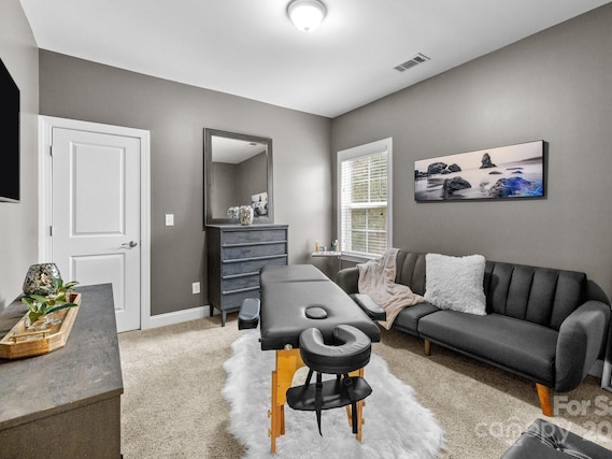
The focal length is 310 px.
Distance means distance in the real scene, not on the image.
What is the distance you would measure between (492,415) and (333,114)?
4104 mm

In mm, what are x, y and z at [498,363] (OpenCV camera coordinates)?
(1318, 919, 2065)

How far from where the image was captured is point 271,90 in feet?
12.5

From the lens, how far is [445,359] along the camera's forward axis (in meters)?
2.60

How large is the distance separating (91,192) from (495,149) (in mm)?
3884

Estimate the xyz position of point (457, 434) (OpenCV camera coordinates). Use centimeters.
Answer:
(86, 116, 171)

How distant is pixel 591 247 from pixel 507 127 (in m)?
1.21

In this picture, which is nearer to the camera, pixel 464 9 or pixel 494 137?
pixel 464 9

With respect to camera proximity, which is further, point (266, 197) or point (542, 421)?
point (266, 197)

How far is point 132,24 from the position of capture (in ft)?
8.37

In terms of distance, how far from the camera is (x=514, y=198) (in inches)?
105

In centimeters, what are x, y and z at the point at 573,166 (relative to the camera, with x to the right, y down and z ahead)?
(210, -50, 234)

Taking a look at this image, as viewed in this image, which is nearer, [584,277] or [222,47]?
[584,277]

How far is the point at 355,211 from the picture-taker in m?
4.52

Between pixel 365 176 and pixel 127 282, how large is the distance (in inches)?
124

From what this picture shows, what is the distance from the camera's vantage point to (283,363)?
58.5 inches

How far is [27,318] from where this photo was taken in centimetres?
130

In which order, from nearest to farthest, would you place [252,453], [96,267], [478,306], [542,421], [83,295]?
[542,421] < [252,453] < [83,295] < [478,306] < [96,267]

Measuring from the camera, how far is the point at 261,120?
4.20 meters

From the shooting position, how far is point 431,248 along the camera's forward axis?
3418mm

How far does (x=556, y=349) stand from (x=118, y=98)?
14.0 ft

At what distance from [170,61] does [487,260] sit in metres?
3.64

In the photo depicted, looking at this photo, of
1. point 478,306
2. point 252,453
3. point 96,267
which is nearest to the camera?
point 252,453
